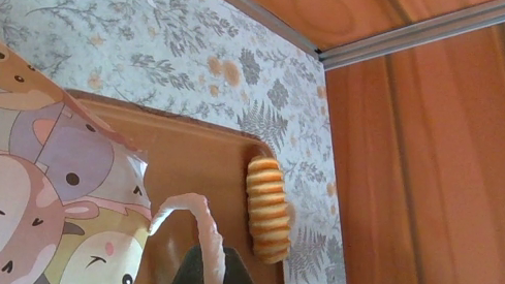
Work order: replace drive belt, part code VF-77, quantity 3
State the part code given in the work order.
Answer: The part code is VF-77.
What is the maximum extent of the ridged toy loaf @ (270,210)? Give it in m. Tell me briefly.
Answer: Best guess, 0.149 m.
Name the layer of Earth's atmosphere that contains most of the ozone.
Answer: The stratosphere
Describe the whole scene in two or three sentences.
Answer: A brown tray rests on a pale surface printed with grey leaves and small orange flowers, and a ridged, bread-like item sits near one end of it. On the left is something printed with cartoon animal faces, and a pale, curved strip and dark gripper tips show at the bottom. Orange-brown panels with a metallic strip fill the right side.
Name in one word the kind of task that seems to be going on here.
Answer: Manipulation
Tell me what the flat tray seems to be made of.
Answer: The tray seems to be made of smooth brown plastic.
